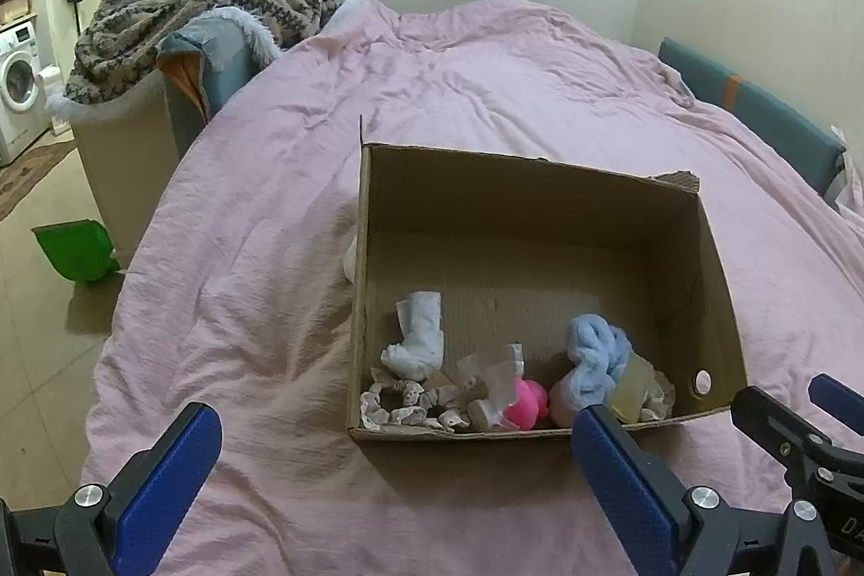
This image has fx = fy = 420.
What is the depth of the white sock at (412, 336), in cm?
31.0
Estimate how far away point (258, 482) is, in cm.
24.0
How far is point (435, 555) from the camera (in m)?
0.218
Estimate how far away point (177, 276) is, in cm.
35.4
